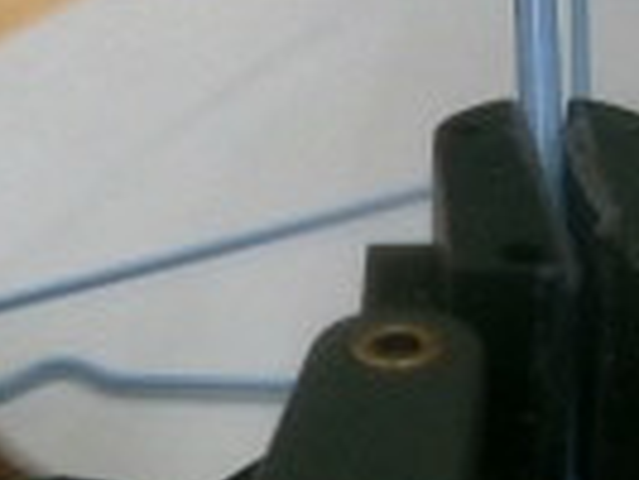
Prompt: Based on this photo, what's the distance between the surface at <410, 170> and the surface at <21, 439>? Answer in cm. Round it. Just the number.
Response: 18

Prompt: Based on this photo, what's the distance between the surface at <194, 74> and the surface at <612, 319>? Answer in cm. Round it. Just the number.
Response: 40

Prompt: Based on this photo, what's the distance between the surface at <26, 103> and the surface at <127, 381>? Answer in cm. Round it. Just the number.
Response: 15

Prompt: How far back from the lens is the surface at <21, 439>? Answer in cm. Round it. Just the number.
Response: 34

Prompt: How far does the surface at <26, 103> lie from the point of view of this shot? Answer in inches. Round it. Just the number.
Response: 18

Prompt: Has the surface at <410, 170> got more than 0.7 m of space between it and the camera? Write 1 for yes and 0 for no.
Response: 0

